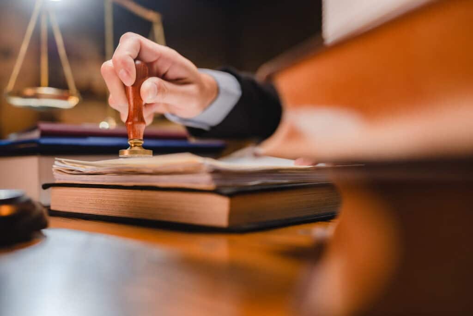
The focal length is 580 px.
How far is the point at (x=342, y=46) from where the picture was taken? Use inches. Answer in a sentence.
Along the camera's viewing axis, the point at (x=342, y=46) is 15.3 in out.
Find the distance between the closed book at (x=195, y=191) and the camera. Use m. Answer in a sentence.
Along the camera's viewing axis, the closed book at (x=195, y=191) is 0.542 m out.
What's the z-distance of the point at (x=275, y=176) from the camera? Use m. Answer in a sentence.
The point at (x=275, y=176) lies at roughly 0.567 m from the camera.
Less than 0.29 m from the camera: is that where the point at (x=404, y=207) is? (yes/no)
no
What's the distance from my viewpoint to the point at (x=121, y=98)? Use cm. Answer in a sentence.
From where the picture was taken, the point at (x=121, y=98) is about 75.1 cm away.
